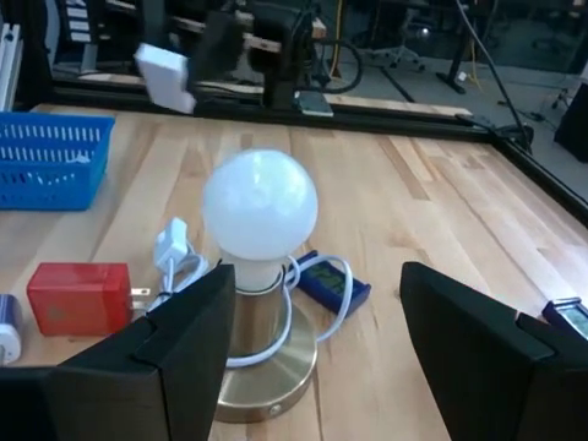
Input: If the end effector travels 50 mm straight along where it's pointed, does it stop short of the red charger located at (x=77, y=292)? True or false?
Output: True.
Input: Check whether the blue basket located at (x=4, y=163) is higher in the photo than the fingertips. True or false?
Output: True.
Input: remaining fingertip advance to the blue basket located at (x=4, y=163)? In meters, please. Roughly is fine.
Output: 0.24 m.
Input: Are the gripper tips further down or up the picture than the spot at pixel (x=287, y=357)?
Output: Up.
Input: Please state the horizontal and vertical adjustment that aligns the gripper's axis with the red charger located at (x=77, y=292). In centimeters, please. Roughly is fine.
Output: 14 cm left, 8 cm down.
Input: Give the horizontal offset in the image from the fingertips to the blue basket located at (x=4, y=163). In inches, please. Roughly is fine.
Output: 10 in left.
